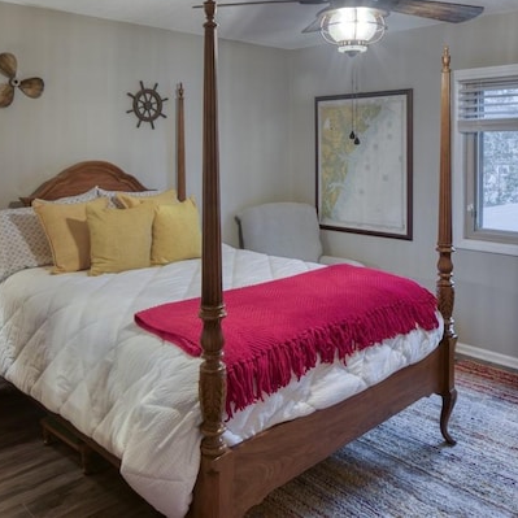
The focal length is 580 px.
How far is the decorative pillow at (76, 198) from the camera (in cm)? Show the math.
Opposite edges: (52, 201), (99, 187)
True size ~ 31.2 cm
Size in the image = sqrt((99 - 52)**2 + (201 - 187)**2) = 49 px
Distance from the camera = focal length * true size / size in the image = 580 * 31.2 / 49 = 369.3 cm
